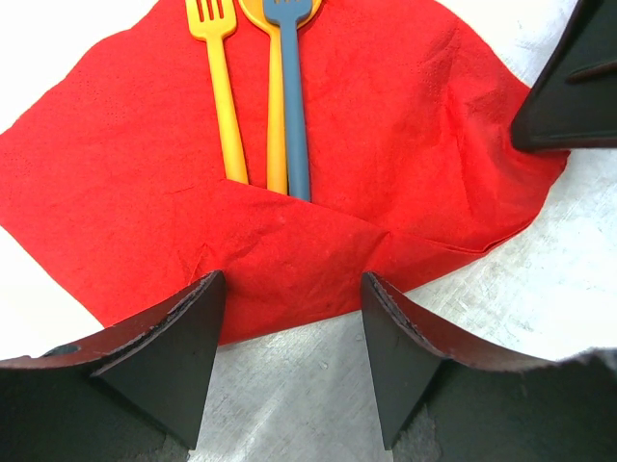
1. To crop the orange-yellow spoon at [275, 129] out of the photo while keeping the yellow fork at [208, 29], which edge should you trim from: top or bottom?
Bottom.
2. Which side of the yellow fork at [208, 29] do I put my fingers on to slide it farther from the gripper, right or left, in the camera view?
Right.
